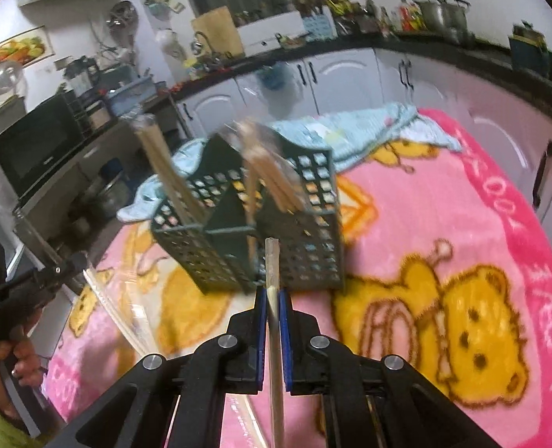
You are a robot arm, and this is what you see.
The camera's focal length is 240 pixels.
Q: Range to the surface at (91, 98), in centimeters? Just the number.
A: 75.0
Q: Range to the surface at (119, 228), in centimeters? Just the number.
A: 86.9
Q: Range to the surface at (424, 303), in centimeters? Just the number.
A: 18.9
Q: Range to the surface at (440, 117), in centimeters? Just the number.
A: 43.5
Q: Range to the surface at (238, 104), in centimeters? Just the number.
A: 132.8
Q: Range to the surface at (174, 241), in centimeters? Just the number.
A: 22.1
